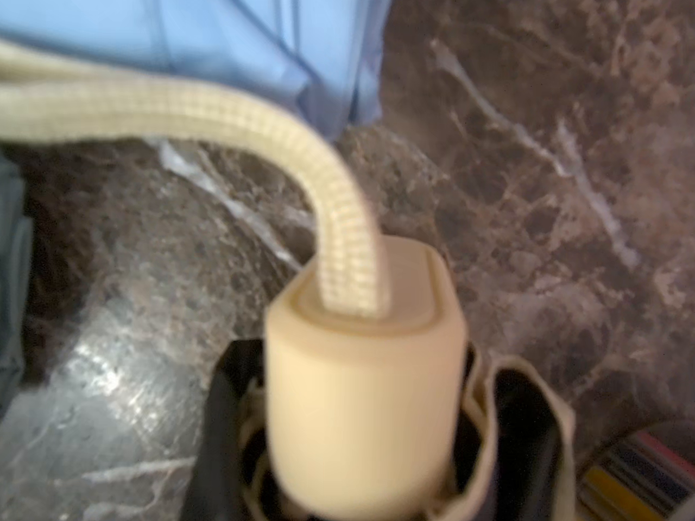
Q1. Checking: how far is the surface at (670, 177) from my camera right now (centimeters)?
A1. 10.4 centimeters.

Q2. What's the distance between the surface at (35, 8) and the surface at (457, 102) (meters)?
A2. 0.079 meters.

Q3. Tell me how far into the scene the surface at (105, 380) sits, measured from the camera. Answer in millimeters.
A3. 88 millimeters.

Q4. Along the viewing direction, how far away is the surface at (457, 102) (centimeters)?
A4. 8.9 centimeters.

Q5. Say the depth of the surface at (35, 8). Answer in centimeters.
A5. 4.2 centimeters.

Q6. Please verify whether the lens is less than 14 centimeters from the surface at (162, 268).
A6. Yes.

